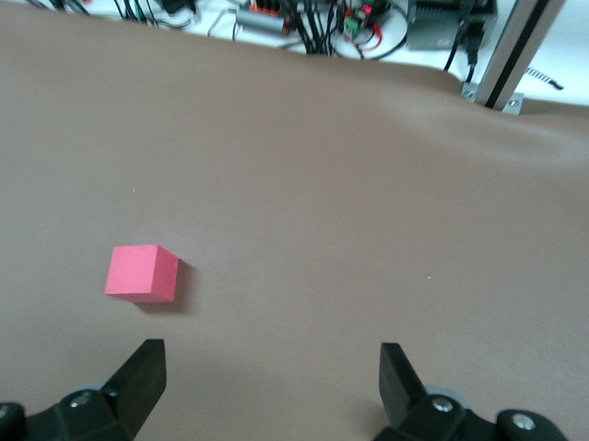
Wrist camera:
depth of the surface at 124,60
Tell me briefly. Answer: From the lens, the surface at 124,60 is about 0.652 m away.
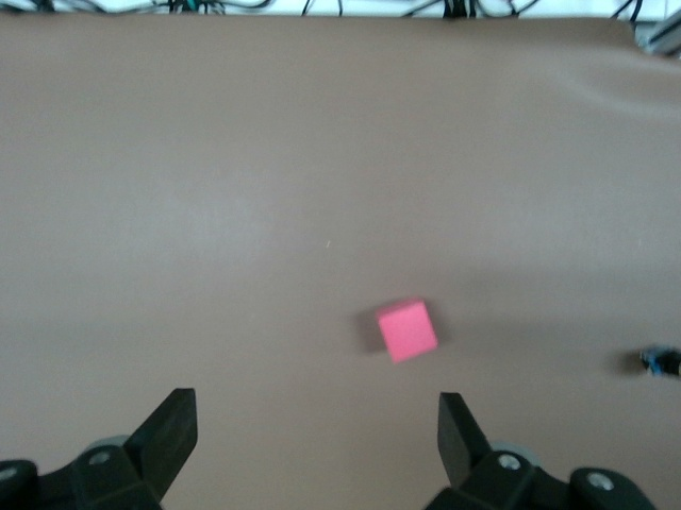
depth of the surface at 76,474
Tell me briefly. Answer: From the lens, the surface at 76,474 is about 0.098 m away.
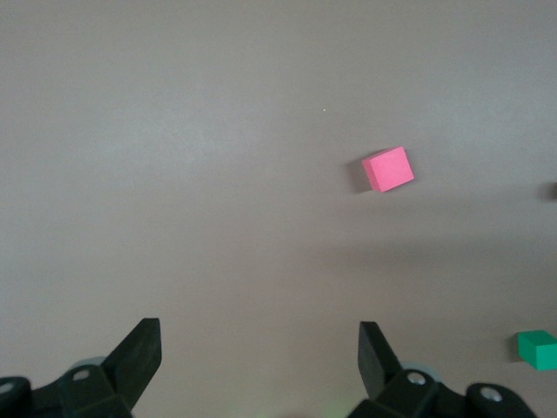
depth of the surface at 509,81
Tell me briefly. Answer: From the lens, the surface at 509,81 is about 0.594 m away.
